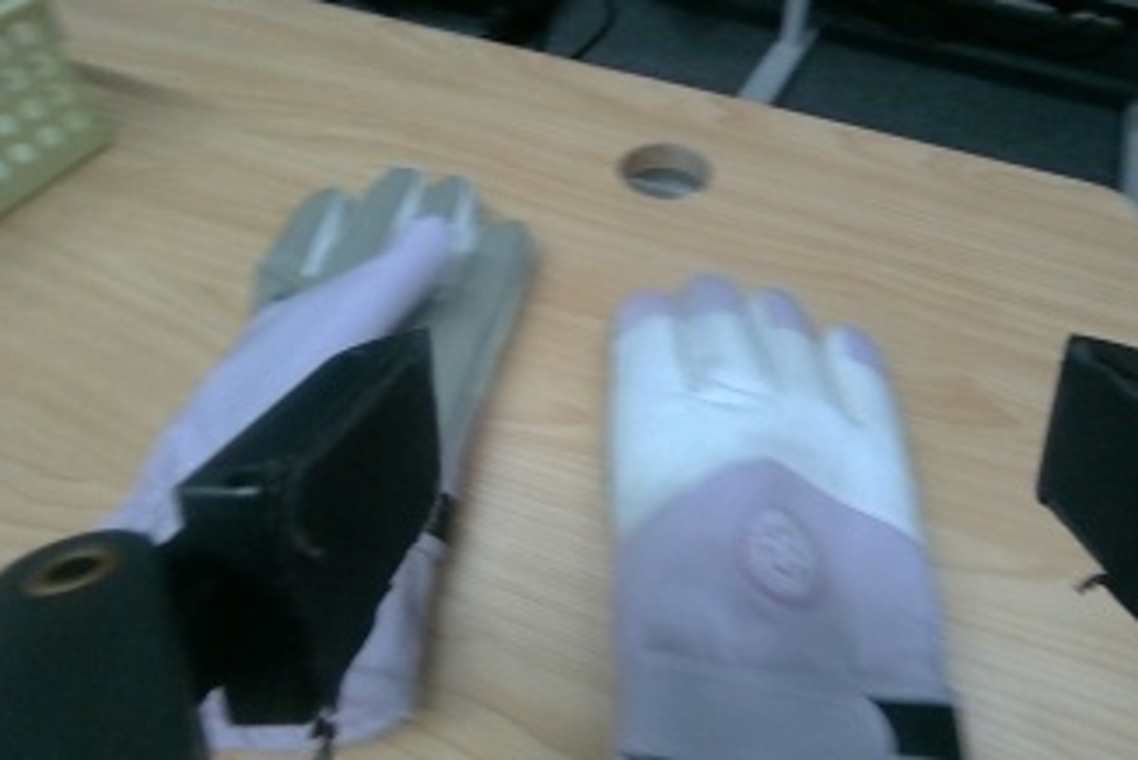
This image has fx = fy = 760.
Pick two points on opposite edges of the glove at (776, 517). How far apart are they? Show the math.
Physical size ≈ 9.8 cm
Edge pixels: (619, 522), (920, 514)
Size in pixels = √((920 − 619)² + (522 − 514)²) = 301 px
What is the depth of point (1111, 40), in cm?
178.9
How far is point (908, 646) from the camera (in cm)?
21.8
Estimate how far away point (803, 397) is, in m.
0.27
